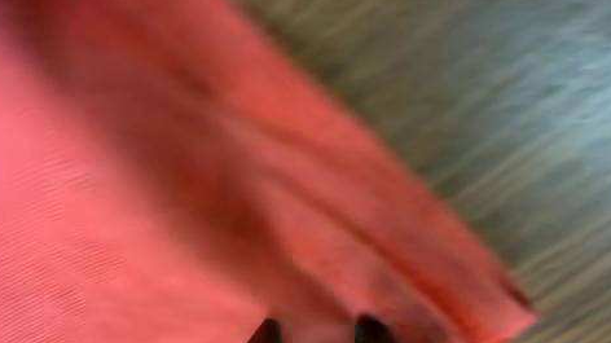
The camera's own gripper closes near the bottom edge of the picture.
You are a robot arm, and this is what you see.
What would it take, sideways and vertically, for the arm to point at the red cloth at <166, 199>?
a) right: 0.034 metres, down: 0.031 metres
b) left: 0.034 metres, down: 0.031 metres
c) right: 0.034 metres, up: 0.031 metres
d) left: 0.034 metres, up: 0.031 metres
Answer:
d
How much reach is still needed along the approach axis to get level with the red cloth at <166, 199>? Answer in m.
Answer:
0.006 metres
